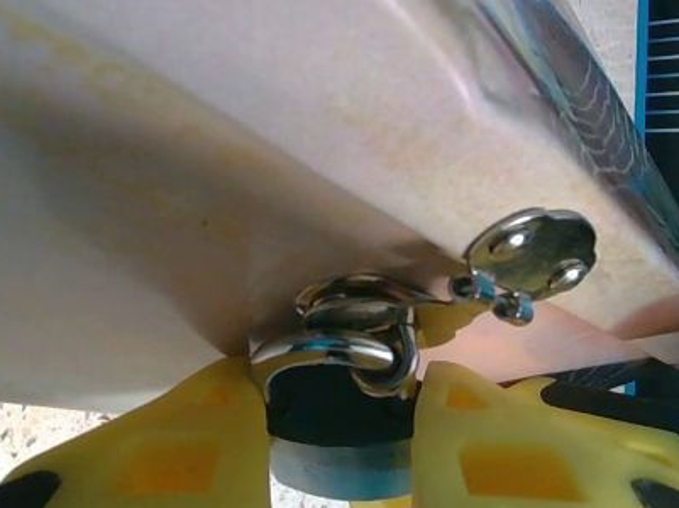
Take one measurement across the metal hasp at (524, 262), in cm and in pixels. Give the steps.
Physical size ≈ 1.4 cm
Opposite edges: (475, 300), (583, 218)
Size in pixels = √((583 − 475)² + (300 − 218)²) = 136 px
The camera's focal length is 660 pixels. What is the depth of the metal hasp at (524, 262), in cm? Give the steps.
Depth = focal length × physical size ÷ size in pixels = 660 × 1.4 ÷ 136 = 6.8 cm
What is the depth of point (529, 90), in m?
0.055
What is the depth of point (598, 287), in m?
0.081
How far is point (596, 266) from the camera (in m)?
0.075
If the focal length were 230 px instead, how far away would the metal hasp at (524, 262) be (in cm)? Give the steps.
Depth = focal length × physical size ÷ size in pixels = 230 × 1.4 ÷ 136 = 2.4 cm
